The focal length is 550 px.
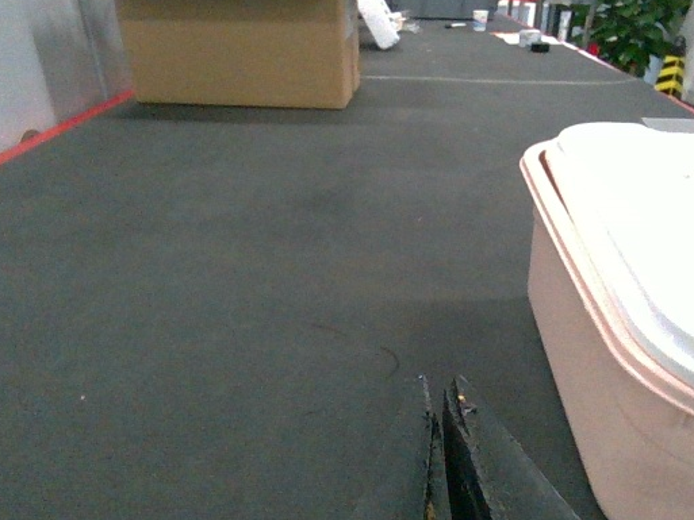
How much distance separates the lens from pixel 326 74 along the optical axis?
44.78 inches

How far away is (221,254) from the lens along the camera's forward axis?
61.7 cm

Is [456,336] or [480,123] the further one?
[480,123]

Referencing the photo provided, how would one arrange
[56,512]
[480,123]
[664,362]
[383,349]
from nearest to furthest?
[664,362] → [56,512] → [383,349] → [480,123]

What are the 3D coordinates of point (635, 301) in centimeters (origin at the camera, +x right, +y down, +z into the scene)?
(13.1, 1.9, 23.8)

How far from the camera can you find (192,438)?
381 mm

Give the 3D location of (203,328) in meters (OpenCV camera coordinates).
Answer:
(-0.127, 0.062, 0.494)

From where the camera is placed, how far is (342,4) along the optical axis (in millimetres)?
1088

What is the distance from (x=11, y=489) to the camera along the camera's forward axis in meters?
0.35

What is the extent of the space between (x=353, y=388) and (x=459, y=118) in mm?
831

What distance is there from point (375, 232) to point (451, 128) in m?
0.48

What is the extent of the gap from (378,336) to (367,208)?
0.28 meters

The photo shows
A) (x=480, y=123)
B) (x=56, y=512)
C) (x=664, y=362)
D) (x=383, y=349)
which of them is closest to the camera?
(x=664, y=362)

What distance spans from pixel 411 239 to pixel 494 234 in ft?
0.33

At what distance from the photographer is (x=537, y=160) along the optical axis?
1.381 ft

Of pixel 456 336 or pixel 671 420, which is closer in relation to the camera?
pixel 671 420

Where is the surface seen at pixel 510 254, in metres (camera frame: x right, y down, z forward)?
(0.182, -0.006, 0.598)

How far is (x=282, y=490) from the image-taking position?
0.34 meters

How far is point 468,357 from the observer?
0.44m

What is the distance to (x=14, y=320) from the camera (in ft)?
1.69

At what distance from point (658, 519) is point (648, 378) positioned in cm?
9.8

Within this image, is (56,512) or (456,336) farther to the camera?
(456,336)

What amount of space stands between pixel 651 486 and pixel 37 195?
0.81 meters
